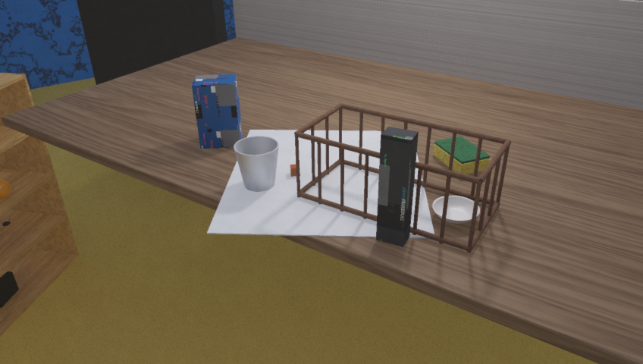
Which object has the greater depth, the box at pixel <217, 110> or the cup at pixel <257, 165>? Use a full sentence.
Depth comparison of the box at pixel <217, 110> and the cup at pixel <257, 165>: the farther is the box.
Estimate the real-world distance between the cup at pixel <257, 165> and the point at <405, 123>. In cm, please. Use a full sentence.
The cup at pixel <257, 165> and the point at <405, 123> are 30.0 cm apart.
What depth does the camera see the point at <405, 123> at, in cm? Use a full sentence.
The point at <405, 123> is at a depth of 104.6 cm.
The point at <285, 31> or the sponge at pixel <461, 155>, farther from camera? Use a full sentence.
Comparing the sponge at pixel <461, 155> and the point at <285, 31>, the more distant object is the point at <285, 31>.
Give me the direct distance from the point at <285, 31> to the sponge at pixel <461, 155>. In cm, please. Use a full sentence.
From the point at <285, 31> to the sponge at pixel <461, 155> it is 108.2 cm.
